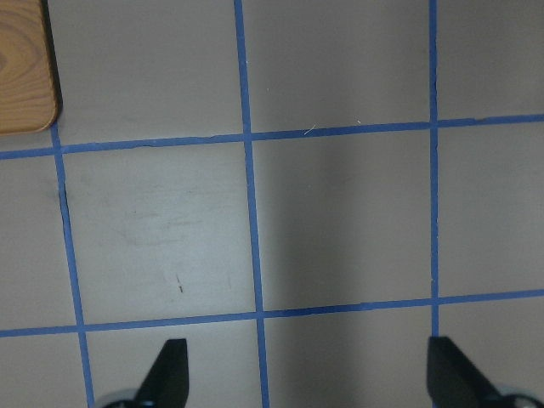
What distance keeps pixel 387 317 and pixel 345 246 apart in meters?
0.117

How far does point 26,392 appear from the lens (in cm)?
53.7

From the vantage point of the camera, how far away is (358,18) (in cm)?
48.6

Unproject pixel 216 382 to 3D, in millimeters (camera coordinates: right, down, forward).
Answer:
(-82, 247, 543)

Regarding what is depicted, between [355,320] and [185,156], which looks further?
[355,320]

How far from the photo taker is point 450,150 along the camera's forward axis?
51.1cm

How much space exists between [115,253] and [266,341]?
0.234 m

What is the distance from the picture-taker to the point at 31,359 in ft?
1.740

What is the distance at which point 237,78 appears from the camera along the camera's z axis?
49.1 cm

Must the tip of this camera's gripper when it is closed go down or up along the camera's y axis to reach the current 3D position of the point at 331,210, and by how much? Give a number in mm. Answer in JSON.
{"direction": "up", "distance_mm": 50}

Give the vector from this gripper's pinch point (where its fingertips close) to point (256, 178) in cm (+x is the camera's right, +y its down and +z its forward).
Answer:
(-3.7, -9.0, 34.8)

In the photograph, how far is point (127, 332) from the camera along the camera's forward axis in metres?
0.530

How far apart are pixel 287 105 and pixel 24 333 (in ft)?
1.519

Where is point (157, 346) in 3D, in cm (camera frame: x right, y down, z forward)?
(-16.0, 19.4, 53.4)

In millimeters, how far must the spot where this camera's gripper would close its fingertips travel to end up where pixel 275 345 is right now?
402

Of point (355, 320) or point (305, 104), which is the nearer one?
point (305, 104)

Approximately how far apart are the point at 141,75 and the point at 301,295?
0.350 metres

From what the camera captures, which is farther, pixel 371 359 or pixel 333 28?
pixel 371 359

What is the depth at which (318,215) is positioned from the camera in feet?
1.697

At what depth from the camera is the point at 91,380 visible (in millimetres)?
537

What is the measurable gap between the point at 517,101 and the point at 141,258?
530 millimetres

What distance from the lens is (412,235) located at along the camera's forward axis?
524 mm

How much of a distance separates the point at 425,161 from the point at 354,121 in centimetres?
10.7

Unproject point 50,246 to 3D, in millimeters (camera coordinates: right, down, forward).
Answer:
(-294, 57, 512)

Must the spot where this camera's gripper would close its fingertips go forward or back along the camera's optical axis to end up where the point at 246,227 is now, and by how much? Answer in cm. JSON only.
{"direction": "forward", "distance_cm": 35.6}
